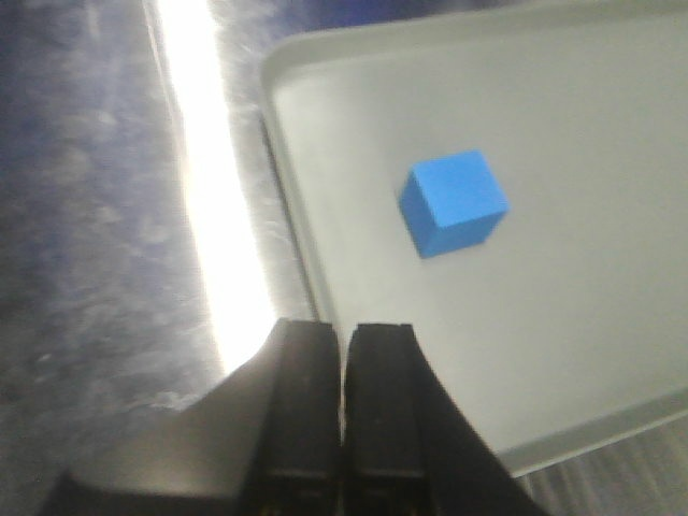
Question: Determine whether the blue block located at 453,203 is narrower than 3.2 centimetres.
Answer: No.

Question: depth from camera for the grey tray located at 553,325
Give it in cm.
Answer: I'd say 25.8 centimetres.

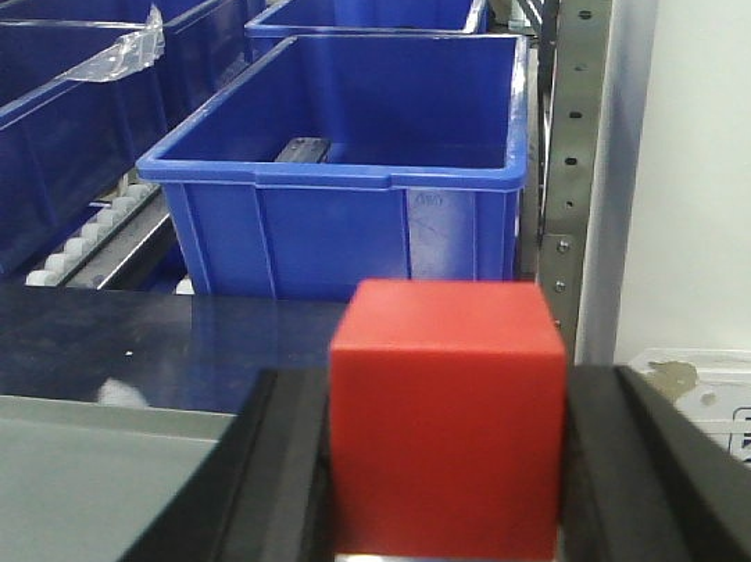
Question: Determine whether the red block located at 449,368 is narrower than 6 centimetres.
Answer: Yes.

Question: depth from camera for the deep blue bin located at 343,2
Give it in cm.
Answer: I'd say 140.8 centimetres.

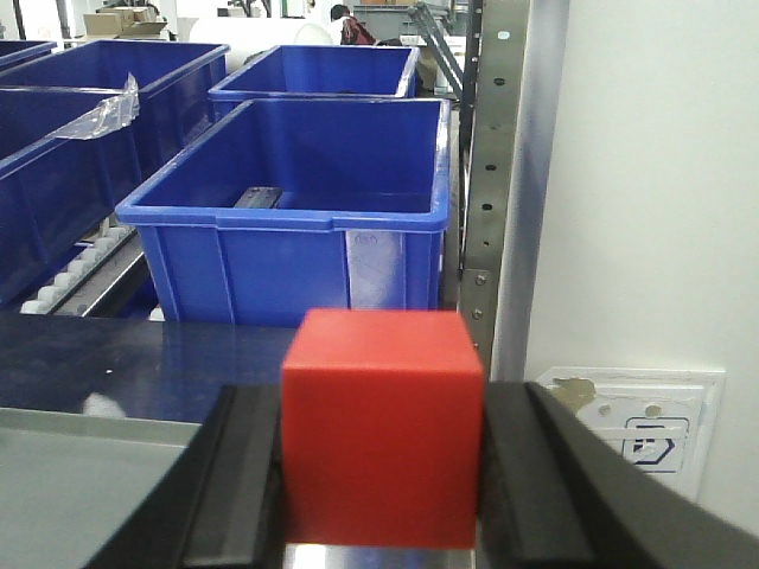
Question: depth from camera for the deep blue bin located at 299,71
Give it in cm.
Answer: I'd say 141.4 centimetres.

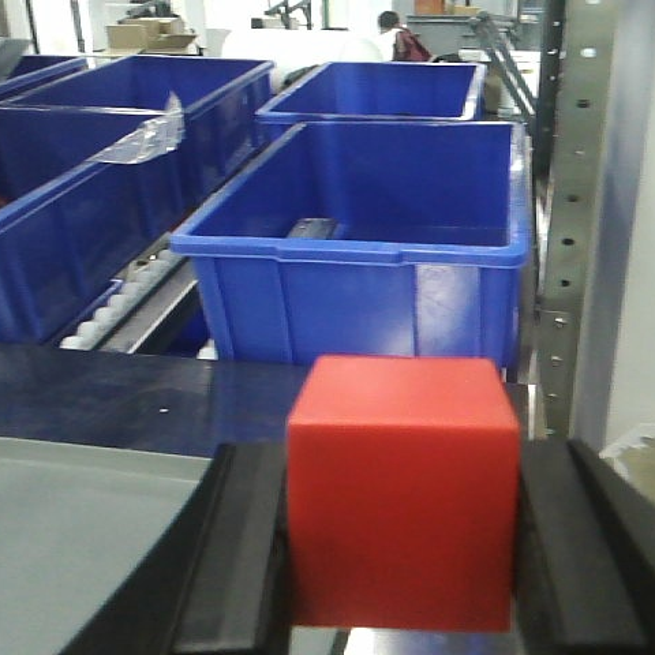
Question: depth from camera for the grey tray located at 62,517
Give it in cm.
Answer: I'd say 47.9 centimetres.

